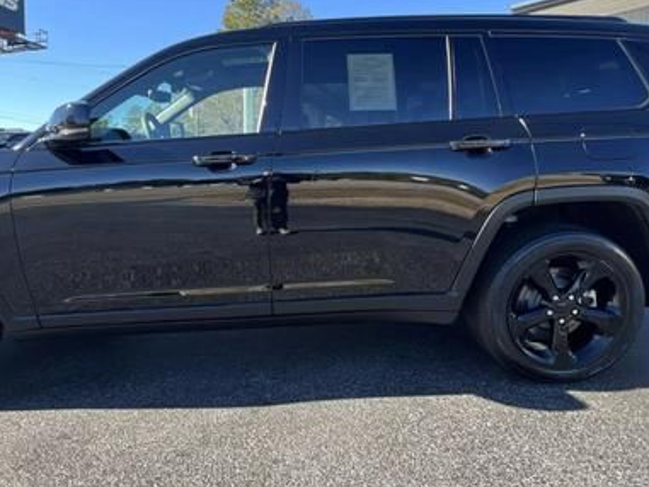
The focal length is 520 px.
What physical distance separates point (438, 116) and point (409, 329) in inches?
64.2

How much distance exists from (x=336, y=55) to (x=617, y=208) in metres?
1.76

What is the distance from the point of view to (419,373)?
10.3 feet

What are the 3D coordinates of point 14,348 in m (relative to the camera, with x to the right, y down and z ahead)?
(-2.15, 0.72, 3.47)

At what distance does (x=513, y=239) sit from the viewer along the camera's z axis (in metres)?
3.01

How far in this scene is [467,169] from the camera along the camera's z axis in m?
2.77

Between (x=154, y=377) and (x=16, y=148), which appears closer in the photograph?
(x=16, y=148)

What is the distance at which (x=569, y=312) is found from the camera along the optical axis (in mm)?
3024

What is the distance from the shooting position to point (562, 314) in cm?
302

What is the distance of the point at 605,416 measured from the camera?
9.01 ft

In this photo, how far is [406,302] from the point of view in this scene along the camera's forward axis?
9.51 feet

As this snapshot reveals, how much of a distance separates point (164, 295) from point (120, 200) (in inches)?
21.5

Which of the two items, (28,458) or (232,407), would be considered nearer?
(28,458)

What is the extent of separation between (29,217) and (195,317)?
3.21 feet

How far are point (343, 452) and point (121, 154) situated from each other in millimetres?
1753

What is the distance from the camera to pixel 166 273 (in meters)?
2.64

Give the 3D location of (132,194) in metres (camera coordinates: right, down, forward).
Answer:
(-0.97, -0.25, 2.52)

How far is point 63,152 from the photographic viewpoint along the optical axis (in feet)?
8.15

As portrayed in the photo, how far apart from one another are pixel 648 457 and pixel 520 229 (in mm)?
1190

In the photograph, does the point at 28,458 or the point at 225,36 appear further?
the point at 225,36

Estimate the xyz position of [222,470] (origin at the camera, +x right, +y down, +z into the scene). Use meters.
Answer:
(-0.44, 0.94, 2.22)
